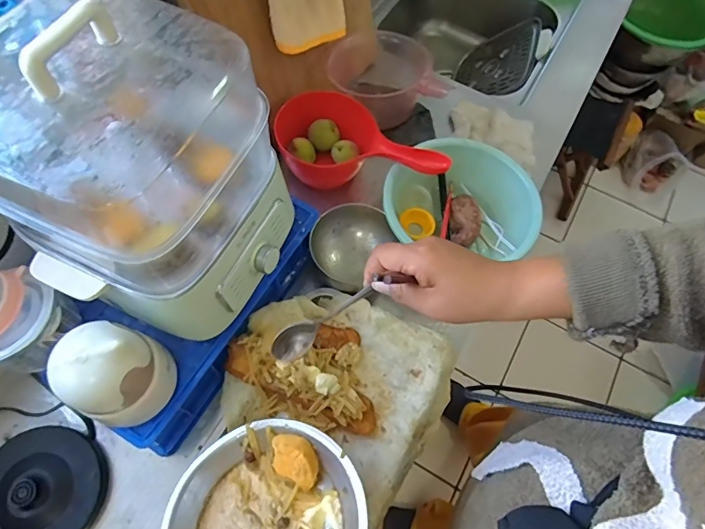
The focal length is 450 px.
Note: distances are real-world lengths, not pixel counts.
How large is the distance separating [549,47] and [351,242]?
681 millimetres

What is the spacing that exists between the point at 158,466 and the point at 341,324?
0.288m

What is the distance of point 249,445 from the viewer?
46.8 cm

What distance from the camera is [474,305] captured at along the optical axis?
0.377 metres

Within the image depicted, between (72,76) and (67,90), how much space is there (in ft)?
0.050

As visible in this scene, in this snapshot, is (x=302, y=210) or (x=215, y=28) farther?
(x=302, y=210)

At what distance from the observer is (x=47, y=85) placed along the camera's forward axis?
33.2 cm

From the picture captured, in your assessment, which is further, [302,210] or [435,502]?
[435,502]

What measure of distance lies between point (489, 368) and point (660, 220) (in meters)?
1.057

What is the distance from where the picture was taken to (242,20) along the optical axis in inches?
23.96

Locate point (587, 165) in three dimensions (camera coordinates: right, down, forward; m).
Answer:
(0.904, -0.379, 1.721)

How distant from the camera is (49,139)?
0.327 meters

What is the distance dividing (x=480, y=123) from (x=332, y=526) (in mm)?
688

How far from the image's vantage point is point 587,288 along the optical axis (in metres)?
0.345

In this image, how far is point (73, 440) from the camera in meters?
0.556

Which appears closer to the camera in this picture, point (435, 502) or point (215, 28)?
point (215, 28)

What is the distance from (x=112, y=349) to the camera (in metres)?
0.414

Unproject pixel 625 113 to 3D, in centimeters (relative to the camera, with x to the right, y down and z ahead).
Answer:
(101.9, -56.4, 167.1)

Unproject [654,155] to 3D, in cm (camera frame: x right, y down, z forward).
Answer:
(120.3, -43.4, 177.9)

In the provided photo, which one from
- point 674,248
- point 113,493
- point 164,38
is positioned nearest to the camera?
point 674,248

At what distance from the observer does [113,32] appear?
14.45 inches

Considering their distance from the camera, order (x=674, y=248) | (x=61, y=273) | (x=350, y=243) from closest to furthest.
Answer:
1. (x=674, y=248)
2. (x=61, y=273)
3. (x=350, y=243)

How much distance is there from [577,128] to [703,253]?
150.8 centimetres
